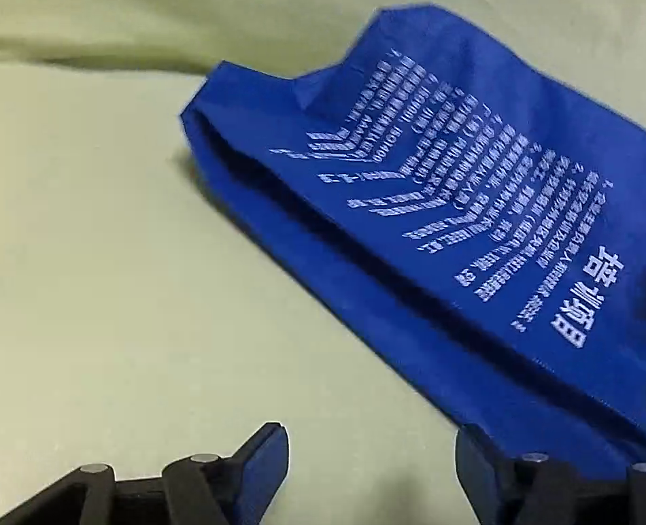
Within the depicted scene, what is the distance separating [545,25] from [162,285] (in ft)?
1.66

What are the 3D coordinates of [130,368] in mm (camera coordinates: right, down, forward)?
(-92, 48, 221)

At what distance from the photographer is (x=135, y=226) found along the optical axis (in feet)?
0.99

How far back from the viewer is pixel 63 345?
0.22 meters

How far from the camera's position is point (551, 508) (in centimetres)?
7.2

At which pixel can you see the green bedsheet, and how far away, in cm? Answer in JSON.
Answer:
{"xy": [35, 255], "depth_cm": 25.6}

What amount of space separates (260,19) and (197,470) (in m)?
0.53

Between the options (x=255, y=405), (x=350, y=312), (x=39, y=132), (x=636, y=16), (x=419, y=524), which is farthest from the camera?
(x=636, y=16)

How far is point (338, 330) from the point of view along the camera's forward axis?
0.907 feet

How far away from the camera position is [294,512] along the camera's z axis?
0.592 ft

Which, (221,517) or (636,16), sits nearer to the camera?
(221,517)

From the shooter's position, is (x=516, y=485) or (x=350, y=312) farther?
(x=350, y=312)

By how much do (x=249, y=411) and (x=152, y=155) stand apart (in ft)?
0.79

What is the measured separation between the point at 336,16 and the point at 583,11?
0.947ft

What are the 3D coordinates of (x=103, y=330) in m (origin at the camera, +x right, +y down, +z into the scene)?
(-0.110, 0.031, 0.231)

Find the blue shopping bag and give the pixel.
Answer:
(443, 228)

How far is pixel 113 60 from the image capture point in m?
0.55

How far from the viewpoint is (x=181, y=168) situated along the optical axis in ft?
1.22

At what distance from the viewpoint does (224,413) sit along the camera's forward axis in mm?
217
